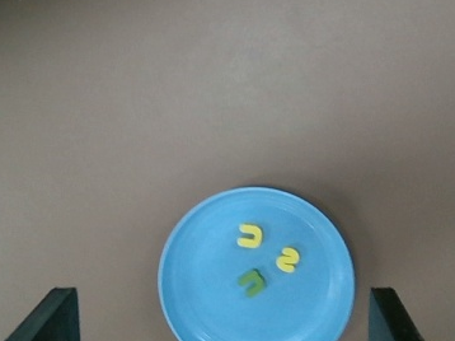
Input: How far to the left or right of where the gripper is pointing is the blue plate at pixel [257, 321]? Measure in cm.
Output: right 1.0 cm
Input: In the direction the gripper is pointing, how far off is the blue plate? Measure in cm.
Output: 33.2 cm
Input: In the image seen by the wrist camera, must the arm shift upward or downward to aim at the blue plate?
Output: down
